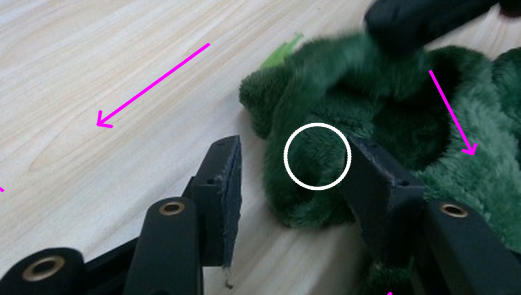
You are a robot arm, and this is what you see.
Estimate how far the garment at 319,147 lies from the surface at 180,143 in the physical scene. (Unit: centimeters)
7.0 cm.
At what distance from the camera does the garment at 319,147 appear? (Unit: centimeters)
14.0 cm.
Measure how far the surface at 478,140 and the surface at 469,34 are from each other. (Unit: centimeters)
16.3 cm.
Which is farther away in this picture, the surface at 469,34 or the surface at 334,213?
The surface at 469,34.
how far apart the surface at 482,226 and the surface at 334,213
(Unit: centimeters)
7.3 cm.
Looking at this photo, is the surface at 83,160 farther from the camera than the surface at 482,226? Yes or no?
Yes.
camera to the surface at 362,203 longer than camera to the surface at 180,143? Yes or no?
No.
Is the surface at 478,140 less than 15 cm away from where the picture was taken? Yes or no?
Yes.
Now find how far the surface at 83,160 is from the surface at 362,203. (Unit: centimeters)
12.9 cm.
